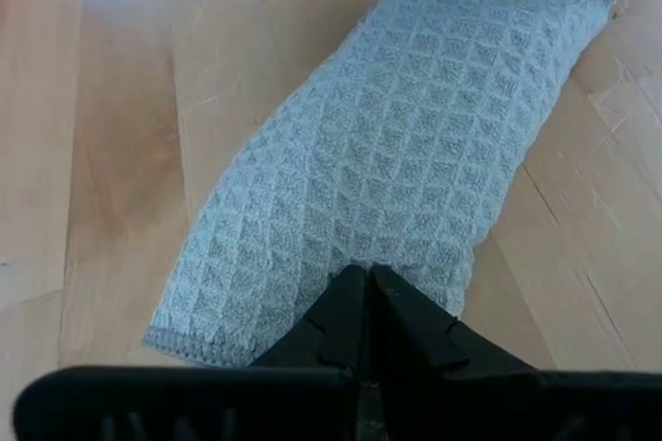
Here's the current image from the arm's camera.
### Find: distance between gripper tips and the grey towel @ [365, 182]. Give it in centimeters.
3 centimeters

